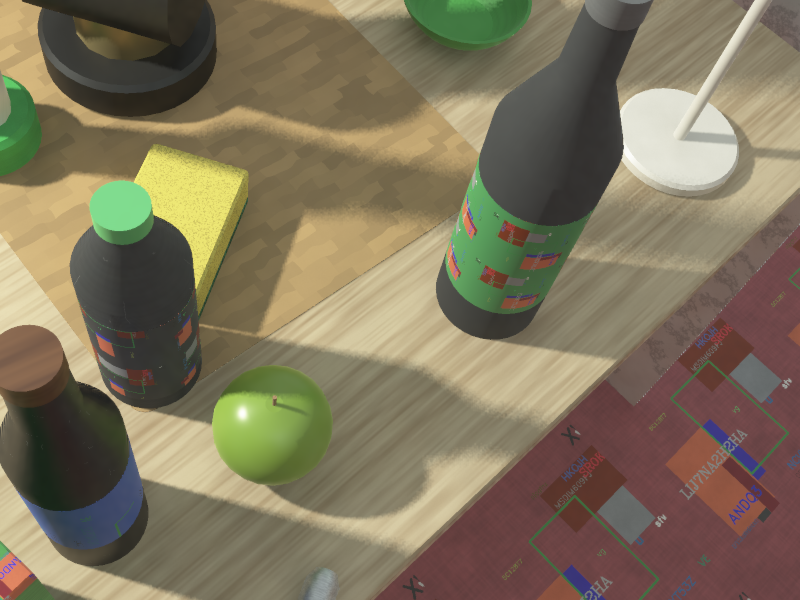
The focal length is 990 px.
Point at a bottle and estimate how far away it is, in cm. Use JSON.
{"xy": [539, 177], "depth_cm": 53.4}
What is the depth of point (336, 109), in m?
0.776
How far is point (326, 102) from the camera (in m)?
0.778
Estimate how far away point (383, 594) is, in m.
1.312
